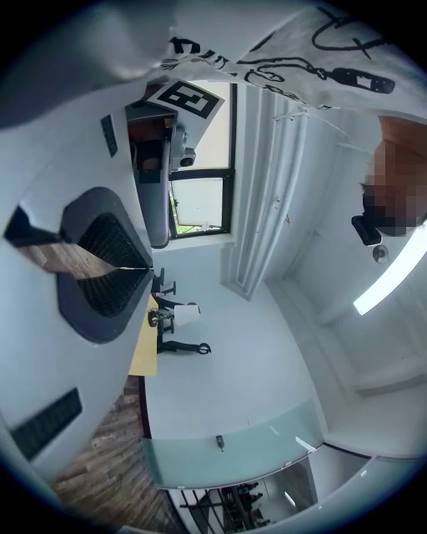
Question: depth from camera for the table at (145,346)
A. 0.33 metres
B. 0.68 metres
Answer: B. 0.68 metres

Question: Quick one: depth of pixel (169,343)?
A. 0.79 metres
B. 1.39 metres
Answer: B. 1.39 metres

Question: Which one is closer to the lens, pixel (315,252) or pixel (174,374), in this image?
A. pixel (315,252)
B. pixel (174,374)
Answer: B. pixel (174,374)

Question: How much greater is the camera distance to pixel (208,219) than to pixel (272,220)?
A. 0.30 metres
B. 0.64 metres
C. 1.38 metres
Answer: B. 0.64 metres

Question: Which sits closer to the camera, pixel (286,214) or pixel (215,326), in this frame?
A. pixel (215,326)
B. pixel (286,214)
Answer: B. pixel (286,214)

